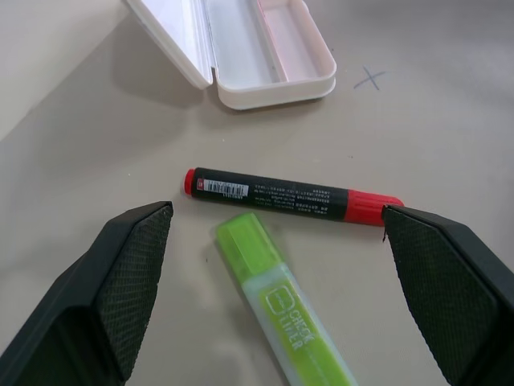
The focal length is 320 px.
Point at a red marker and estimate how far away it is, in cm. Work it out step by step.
Position in the image: (318, 201)
Opposite edges: (290, 213), (295, 182)
Size in pixels = √((295 - 290)² + (213 - 182)²) = 31 px
Physical size ≈ 1.6 cm
Depth = focal length · physical size / size in pixels = 320 · 1.6 / 31 = 16.5 cm
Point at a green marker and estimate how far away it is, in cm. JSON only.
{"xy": [309, 358], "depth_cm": 12.2}
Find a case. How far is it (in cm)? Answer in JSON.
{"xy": [267, 51], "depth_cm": 23.0}
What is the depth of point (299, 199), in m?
0.16
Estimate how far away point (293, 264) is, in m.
0.15
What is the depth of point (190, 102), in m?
0.21
